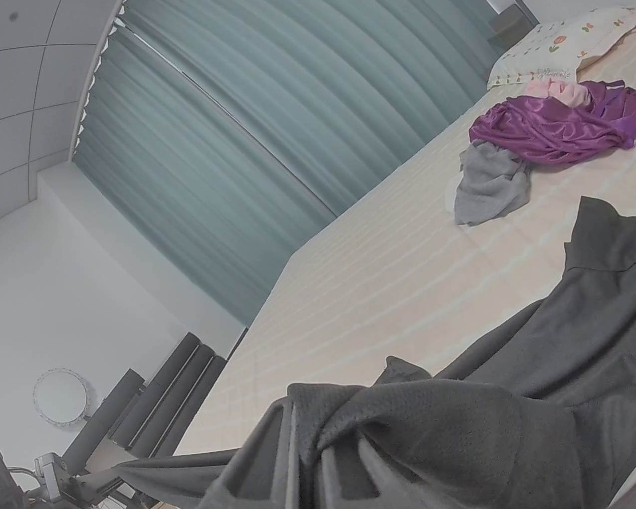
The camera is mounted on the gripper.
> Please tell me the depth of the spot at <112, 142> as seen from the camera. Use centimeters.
191.5 cm
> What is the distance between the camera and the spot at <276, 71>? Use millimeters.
1450 mm
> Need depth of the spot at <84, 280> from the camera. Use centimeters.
197.1 cm
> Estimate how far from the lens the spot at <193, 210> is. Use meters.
2.122 m
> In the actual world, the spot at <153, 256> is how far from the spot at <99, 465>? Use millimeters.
1999 mm
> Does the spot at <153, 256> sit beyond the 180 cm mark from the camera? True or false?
true
